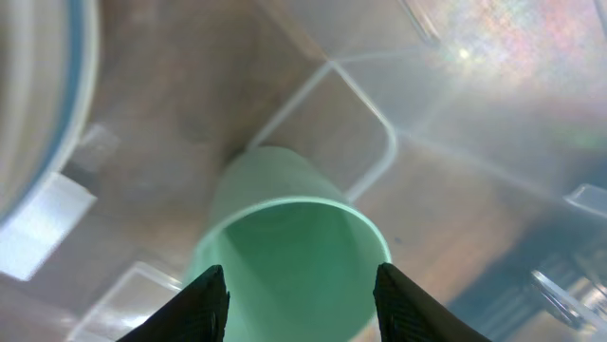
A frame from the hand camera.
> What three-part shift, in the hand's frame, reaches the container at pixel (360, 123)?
Right by 0.036 metres, up by 0.015 metres, forward by 0.116 metres.
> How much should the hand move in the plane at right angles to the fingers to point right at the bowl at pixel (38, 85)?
Left by 0.128 metres, up by 0.045 metres.
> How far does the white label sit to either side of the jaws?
Left by 0.148 metres.
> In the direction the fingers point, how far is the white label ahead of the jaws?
0.070 metres.
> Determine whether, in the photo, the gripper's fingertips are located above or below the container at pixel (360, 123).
Below.
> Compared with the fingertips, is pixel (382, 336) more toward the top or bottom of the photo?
Bottom.
